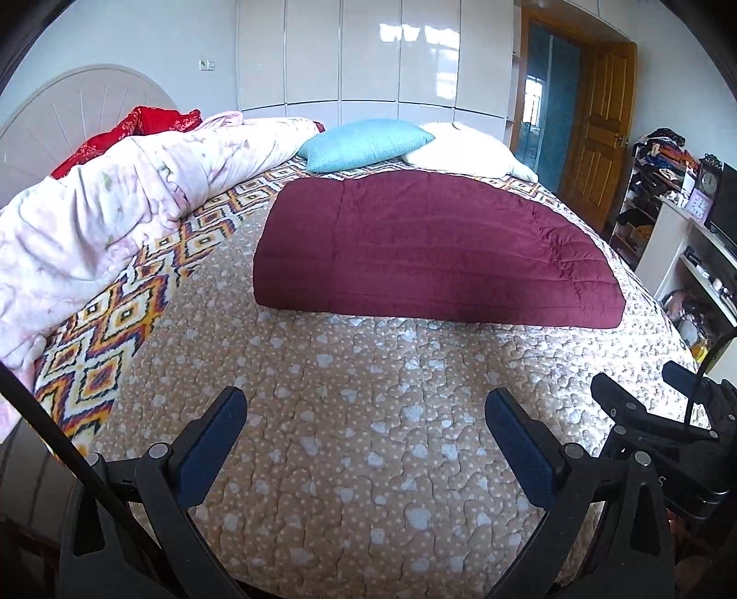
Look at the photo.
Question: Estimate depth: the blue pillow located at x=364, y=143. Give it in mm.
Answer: 783 millimeters

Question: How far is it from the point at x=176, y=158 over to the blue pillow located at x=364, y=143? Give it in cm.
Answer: 55.3 centimeters

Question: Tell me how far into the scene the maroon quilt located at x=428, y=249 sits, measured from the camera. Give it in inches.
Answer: 12.8 inches

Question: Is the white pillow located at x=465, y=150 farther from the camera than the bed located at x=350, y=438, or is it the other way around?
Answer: the white pillow

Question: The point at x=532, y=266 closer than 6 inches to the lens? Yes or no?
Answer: no

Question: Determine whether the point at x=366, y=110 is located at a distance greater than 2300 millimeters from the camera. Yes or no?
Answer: no

